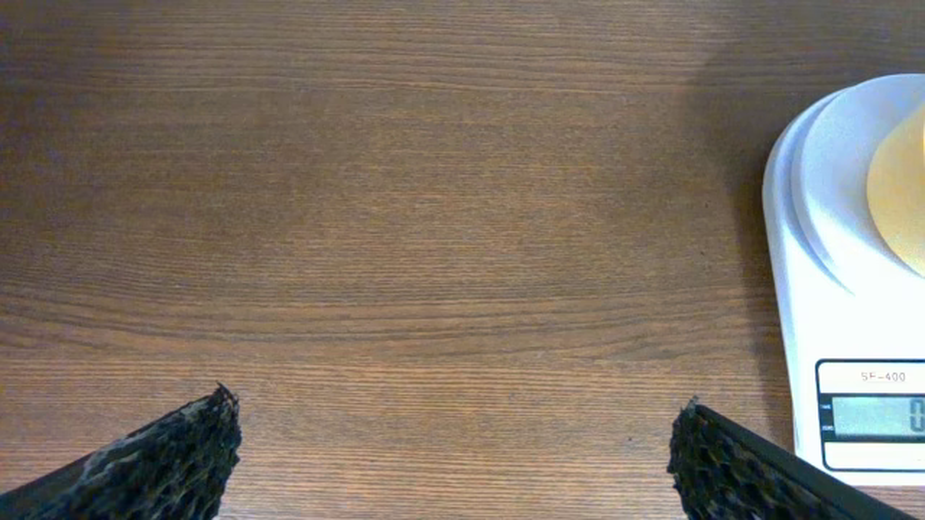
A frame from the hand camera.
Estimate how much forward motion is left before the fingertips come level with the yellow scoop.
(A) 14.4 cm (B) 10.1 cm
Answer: A
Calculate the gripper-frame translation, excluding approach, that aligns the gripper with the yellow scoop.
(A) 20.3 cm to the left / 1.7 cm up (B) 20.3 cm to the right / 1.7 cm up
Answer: B
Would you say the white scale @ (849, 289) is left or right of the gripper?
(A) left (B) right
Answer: B
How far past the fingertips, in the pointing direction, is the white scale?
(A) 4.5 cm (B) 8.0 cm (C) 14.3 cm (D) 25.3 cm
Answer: C
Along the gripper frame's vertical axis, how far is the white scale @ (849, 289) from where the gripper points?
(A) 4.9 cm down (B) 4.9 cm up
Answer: A
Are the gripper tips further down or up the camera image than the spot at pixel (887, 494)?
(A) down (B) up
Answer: B
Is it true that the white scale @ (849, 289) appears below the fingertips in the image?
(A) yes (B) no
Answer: B
